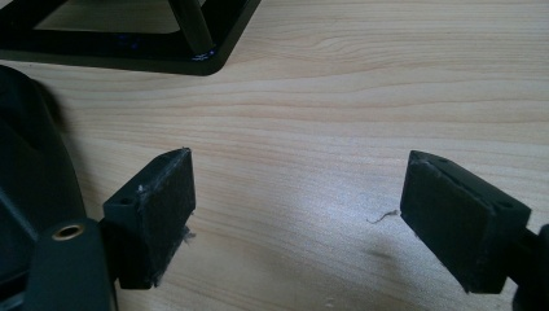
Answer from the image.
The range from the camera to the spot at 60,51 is 22.2 cm.
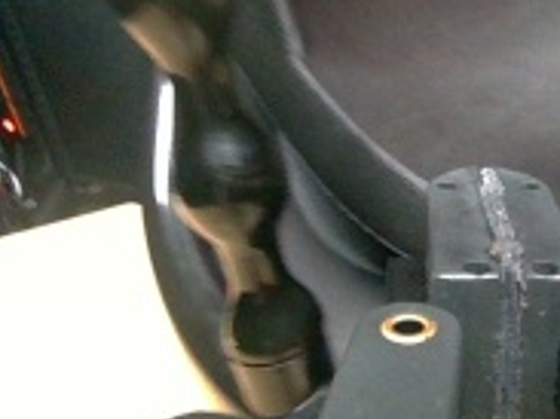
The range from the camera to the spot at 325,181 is 13.1 cm.
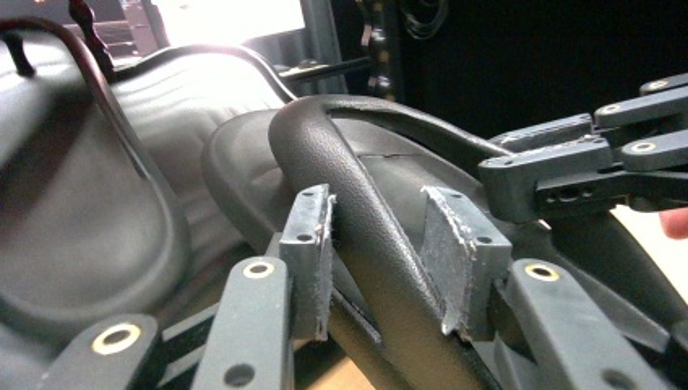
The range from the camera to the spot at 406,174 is 16.3 cm.
